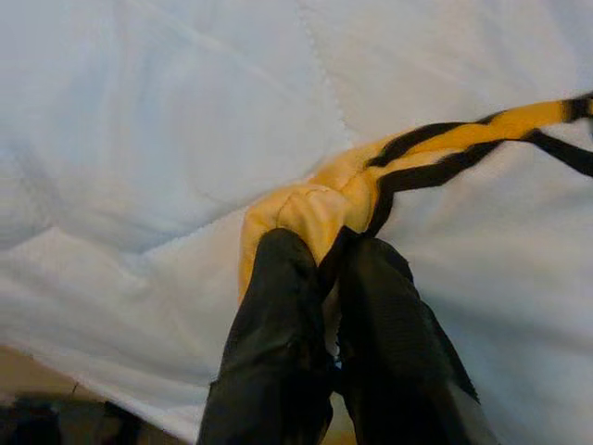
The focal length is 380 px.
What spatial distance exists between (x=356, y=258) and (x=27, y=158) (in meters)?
0.114

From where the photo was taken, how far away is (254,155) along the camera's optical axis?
0.387 ft

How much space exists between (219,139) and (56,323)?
9.7cm

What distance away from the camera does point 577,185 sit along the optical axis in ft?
0.284

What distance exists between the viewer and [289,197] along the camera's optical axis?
89 millimetres

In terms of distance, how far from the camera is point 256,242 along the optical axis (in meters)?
0.094

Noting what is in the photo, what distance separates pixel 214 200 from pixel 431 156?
0.066 m

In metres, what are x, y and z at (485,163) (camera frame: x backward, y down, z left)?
(-0.091, -0.014, -0.046)

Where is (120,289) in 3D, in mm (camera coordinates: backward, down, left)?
(-130, 24, 61)

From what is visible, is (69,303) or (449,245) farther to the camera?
(69,303)

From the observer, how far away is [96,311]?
0.135 m

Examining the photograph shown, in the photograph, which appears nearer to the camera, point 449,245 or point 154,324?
point 449,245

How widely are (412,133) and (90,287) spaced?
11.8cm

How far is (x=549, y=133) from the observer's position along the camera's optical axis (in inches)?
3.51

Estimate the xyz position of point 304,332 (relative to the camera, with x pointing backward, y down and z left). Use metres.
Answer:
(-0.064, 0.019, -0.001)

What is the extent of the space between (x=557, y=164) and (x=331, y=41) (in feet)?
0.237

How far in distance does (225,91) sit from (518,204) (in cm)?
8.9

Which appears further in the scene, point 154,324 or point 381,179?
point 154,324

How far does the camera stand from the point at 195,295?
0.405 ft

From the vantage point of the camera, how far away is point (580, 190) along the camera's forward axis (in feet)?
0.283

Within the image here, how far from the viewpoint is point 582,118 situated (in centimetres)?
8.7
